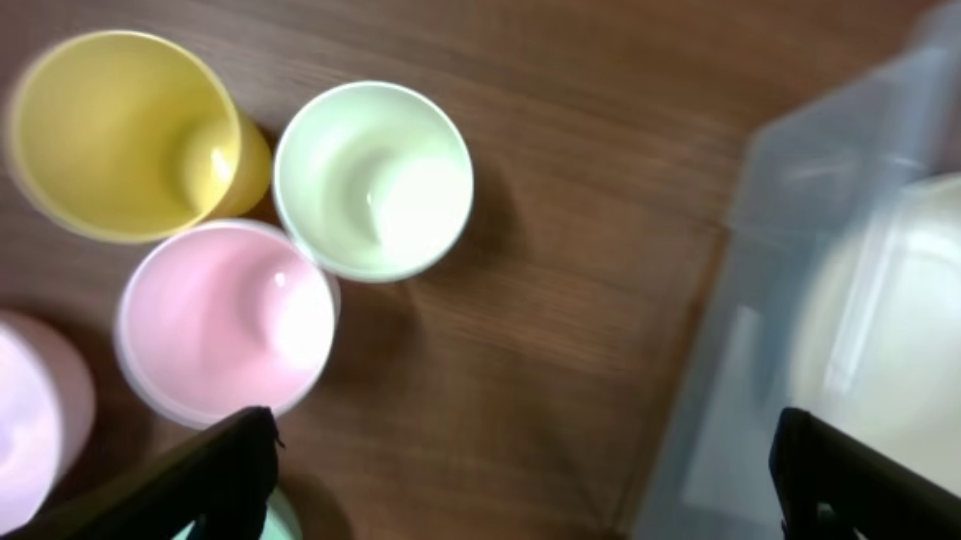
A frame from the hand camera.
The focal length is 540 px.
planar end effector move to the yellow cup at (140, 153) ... left by 181mm / up by 2mm
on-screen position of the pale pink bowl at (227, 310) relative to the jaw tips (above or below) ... above
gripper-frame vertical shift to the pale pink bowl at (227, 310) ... down by 76mm
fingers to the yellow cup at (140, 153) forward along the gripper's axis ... 171mm
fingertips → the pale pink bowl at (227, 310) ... 230mm
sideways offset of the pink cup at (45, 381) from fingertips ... left by 200mm
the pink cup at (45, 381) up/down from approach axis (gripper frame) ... down by 76mm
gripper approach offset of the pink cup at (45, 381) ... 102mm
